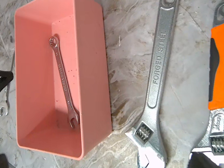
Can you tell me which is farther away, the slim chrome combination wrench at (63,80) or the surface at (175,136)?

The slim chrome combination wrench at (63,80).

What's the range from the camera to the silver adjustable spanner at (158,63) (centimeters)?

Looks like 27.9 centimeters.

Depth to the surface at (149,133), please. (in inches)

11.4 inches.

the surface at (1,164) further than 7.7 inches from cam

No.

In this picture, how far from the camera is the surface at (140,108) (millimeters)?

The camera is 306 millimeters from the surface at (140,108).

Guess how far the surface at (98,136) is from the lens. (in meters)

The depth is 0.295 meters.

